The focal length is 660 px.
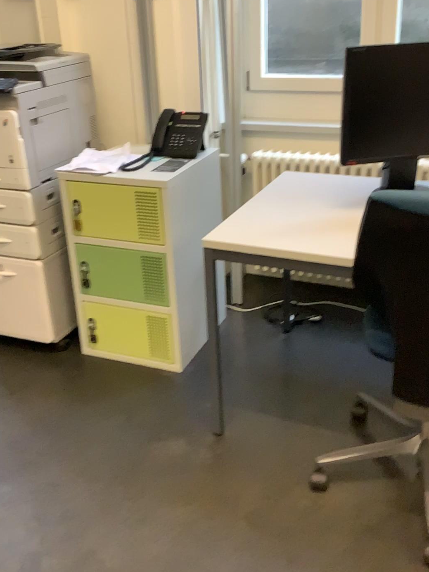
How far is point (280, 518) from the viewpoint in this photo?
6.43 feet

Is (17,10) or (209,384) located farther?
(17,10)

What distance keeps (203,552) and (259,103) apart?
2.12 m

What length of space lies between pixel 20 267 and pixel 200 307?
2.51 ft

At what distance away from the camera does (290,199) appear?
2288mm

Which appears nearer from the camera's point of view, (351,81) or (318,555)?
(318,555)

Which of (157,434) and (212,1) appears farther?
(212,1)

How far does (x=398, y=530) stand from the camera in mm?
1900

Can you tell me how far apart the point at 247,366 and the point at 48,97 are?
1.33 m

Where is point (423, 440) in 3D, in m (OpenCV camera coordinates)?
(0.61, 0.45, 1.96)

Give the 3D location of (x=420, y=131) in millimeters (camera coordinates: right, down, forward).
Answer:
(664, -499, 2108)

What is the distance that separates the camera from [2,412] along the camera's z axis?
8.14ft

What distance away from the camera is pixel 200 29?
2867 mm

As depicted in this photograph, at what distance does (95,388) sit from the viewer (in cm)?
261

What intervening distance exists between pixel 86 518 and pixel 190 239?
1.14 m

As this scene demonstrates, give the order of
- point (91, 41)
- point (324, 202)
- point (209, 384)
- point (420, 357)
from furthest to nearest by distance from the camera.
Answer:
1. point (91, 41)
2. point (209, 384)
3. point (324, 202)
4. point (420, 357)

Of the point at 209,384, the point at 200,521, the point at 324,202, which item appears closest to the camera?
the point at 200,521

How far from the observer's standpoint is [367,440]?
2.23 metres

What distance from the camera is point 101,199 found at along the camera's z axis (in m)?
2.50

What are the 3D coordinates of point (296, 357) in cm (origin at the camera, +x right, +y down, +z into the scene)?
(34, 29, 275)

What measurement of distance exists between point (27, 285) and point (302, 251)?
4.44 ft

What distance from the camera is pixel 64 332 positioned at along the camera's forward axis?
291 cm

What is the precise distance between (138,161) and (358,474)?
1405mm
